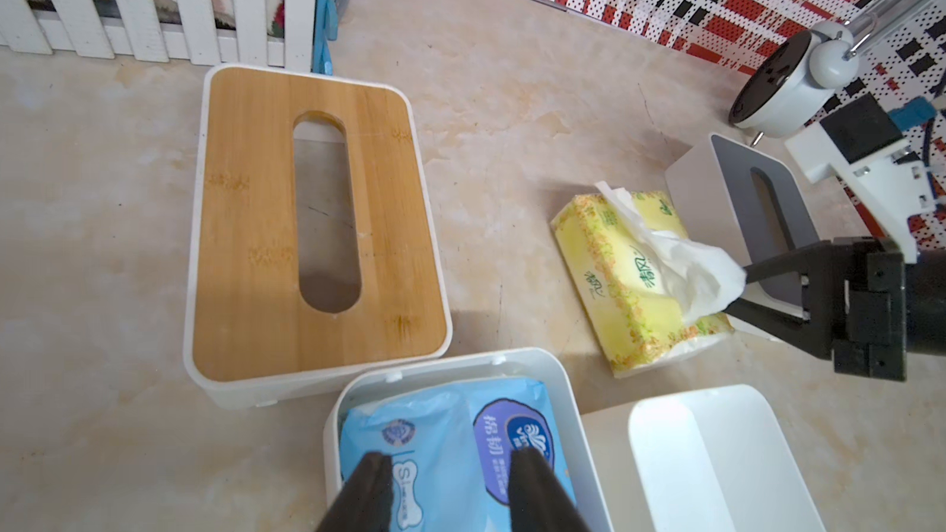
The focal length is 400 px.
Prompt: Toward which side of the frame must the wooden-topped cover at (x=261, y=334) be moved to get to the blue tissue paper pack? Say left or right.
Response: right

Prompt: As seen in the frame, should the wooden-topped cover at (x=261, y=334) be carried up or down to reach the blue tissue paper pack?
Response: down

